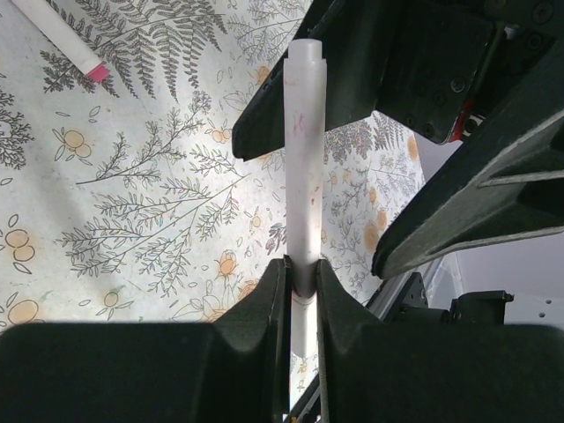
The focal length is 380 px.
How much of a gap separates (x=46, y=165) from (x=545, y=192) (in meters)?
0.231

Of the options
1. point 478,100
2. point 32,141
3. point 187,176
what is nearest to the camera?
point 478,100

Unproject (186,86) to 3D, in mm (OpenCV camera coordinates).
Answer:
(-69, -91, 282)

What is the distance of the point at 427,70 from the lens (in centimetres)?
14.7

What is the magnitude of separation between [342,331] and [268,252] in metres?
0.259

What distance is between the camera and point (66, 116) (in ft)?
0.717

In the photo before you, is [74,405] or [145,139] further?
[145,139]

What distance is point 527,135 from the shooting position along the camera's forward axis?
8.6 cm

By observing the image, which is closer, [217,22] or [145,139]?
[145,139]

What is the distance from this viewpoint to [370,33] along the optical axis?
141mm

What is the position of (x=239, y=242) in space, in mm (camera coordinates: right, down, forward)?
(-34, 25, 308)

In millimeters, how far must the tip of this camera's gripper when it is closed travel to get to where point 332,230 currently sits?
269

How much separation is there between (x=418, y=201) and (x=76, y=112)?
0.206 metres

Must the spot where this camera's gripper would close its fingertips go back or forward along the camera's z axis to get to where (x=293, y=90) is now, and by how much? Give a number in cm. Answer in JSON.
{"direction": "back", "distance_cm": 3.7}

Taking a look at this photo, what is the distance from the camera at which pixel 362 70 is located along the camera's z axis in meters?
0.151

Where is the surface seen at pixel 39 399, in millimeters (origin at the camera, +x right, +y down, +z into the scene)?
(-19, 15, 31)

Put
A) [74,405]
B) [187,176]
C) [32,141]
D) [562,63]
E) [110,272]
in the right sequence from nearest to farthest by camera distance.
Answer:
1. [74,405]
2. [562,63]
3. [32,141]
4. [110,272]
5. [187,176]

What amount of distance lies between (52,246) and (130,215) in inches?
1.85

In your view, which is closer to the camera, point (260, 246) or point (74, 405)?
point (74, 405)

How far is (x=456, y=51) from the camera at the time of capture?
0.136 meters

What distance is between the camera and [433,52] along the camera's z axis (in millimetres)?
143

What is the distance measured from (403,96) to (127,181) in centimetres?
17.2

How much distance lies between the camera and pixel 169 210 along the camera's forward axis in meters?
0.263

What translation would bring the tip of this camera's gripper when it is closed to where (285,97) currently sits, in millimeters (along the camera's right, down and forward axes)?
(-7, -55, -34)

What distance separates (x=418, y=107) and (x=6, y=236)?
20.3 centimetres

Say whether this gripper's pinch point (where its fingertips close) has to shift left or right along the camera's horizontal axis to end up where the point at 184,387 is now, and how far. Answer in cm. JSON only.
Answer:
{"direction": "left", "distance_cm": 1.6}

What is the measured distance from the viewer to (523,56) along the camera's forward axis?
0.428 feet
